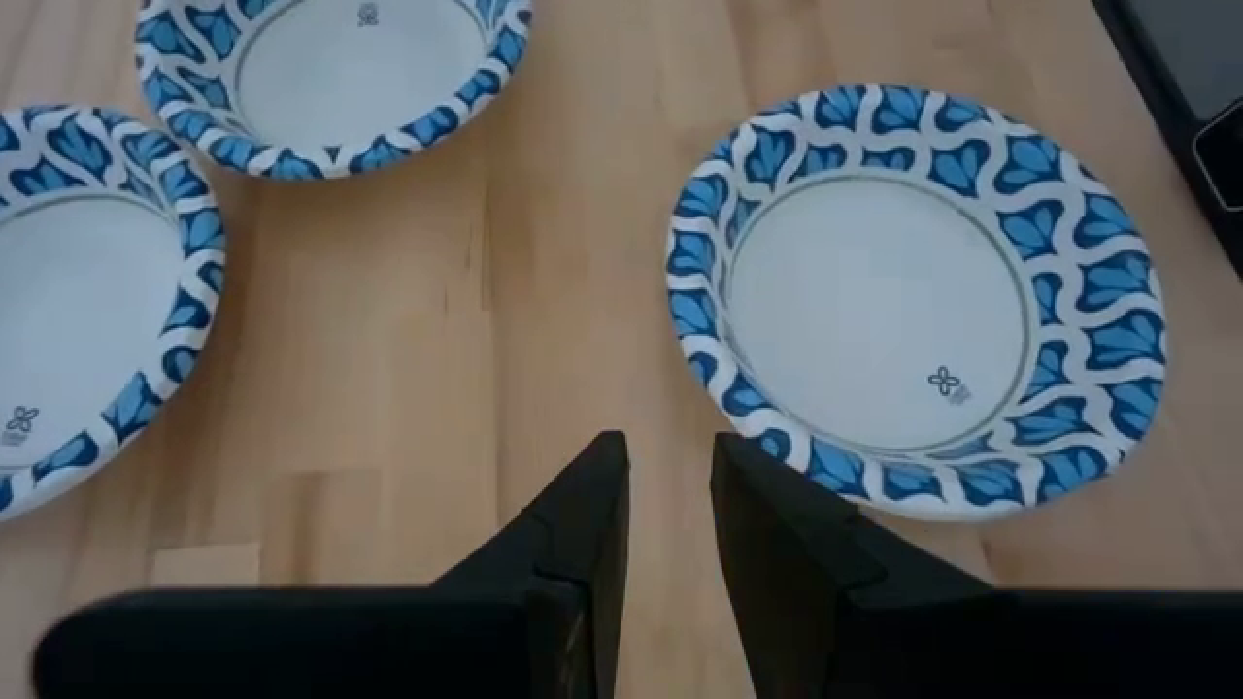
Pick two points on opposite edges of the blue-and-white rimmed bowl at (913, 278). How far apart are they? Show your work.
Real span: about 18.3 cm
Edge pixels: (699, 167), (1140, 436)
Span in pixels = sqrt((1140 - 699)^2 + (436 - 167)^2) = 517 px
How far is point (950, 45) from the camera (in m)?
0.337
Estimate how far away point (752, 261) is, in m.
0.279
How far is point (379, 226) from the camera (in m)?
0.301
